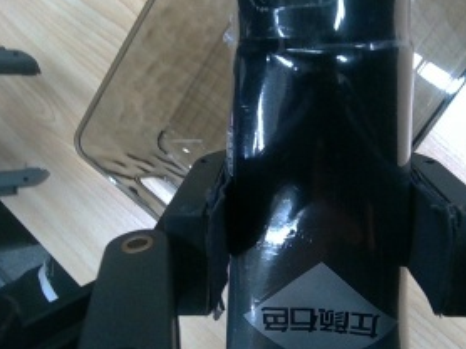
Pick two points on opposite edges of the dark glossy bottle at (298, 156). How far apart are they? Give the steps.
Physical span ≈ 4.0 cm
Edges: (229, 156), (408, 158)
Span in the image = √((408 - 229)² + (158 - 156)²) = 179 px
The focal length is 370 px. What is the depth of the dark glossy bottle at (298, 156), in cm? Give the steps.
Depth = focal length × physical span / span in the image = 370 × 4.0 / 179 = 8.3 cm
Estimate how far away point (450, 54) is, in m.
0.219
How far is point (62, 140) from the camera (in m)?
0.310
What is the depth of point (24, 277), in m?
0.483
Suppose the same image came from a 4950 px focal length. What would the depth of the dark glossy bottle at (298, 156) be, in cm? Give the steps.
Depth = focal length × physical span / span in the image = 4950 × 4.0 / 179 = 110.6 cm
